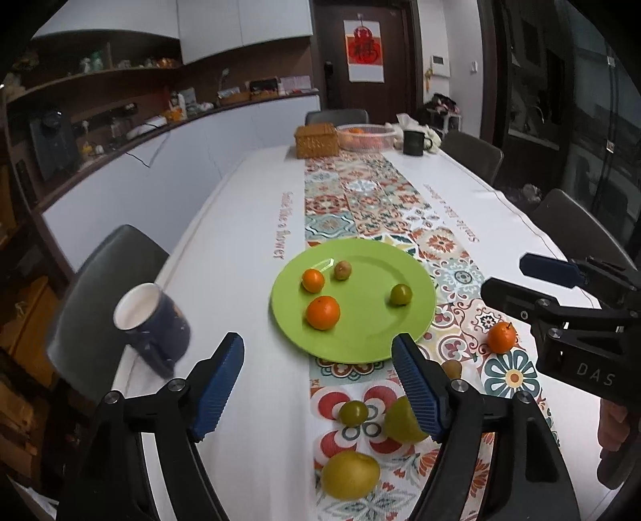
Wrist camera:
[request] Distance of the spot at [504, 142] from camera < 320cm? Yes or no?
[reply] Yes.
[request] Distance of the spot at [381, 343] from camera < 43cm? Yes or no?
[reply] Yes.
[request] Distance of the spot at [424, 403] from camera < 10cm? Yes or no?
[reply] Yes.
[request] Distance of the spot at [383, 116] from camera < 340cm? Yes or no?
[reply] Yes.
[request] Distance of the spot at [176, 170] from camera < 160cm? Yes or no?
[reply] Yes.
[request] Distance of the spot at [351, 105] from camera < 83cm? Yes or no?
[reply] No.
